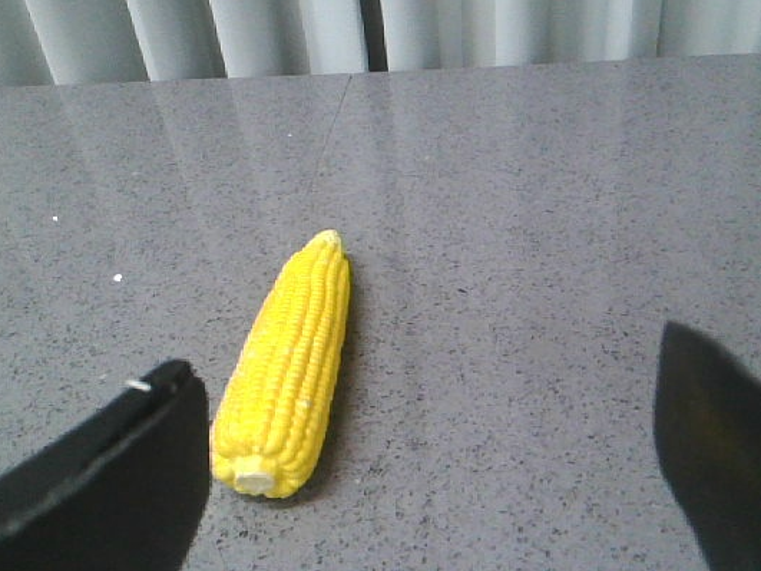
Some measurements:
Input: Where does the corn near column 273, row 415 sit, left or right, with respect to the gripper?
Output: Left.
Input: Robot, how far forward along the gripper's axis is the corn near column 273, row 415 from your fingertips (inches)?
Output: Approximately 6.4 in.
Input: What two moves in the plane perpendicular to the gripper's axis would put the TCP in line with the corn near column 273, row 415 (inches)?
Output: 2.8 in left, 4.8 in down.
